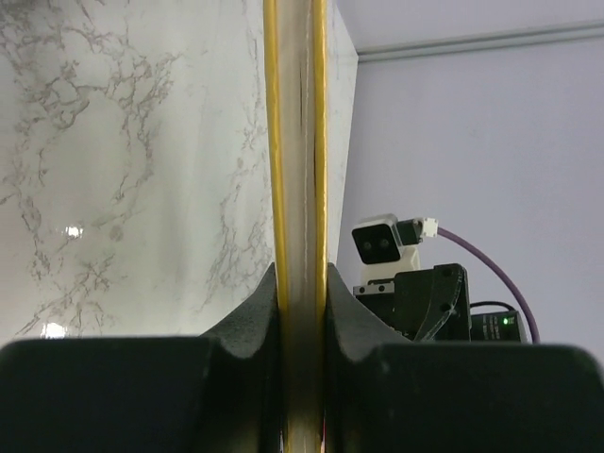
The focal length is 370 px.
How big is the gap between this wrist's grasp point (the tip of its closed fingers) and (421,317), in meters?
0.179

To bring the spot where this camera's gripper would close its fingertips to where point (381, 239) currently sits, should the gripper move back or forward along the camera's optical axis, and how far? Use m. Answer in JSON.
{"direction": "forward", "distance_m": 0.199}

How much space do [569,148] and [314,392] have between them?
85.8 centimetres

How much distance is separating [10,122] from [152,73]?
129 mm

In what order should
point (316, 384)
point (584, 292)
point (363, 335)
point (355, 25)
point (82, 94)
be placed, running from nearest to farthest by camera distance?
point (363, 335), point (316, 384), point (82, 94), point (584, 292), point (355, 25)

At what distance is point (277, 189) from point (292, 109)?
0.019 metres

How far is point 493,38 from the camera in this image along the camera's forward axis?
810 millimetres

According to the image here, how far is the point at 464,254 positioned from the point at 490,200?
0.127m

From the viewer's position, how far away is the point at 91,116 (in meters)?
0.271

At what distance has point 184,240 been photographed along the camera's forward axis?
373mm

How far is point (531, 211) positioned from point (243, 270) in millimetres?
616

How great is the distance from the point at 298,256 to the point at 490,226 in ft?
2.587

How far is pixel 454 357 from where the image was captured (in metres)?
0.033

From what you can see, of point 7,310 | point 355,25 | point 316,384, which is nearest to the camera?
point 316,384

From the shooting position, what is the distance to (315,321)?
0.099 m

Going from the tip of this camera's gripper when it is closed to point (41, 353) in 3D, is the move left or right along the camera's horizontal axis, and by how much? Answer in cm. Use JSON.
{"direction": "left", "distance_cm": 2.3}

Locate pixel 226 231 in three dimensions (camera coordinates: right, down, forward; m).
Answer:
(-0.096, 0.005, 0.441)

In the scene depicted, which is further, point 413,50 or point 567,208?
point 413,50

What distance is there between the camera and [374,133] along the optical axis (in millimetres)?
899

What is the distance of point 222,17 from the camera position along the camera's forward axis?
0.407 m

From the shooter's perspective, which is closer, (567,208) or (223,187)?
(223,187)

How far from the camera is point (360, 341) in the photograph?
3.00 inches

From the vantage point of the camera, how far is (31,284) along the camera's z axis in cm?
24.0

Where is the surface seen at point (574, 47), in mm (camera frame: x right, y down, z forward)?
(555, -374, 760)

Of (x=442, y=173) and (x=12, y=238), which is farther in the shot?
(x=442, y=173)

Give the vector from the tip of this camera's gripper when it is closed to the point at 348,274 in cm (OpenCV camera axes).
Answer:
(9.7, 8.9, 70.5)

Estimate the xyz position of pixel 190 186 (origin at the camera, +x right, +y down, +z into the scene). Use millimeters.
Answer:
(-120, -42, 377)
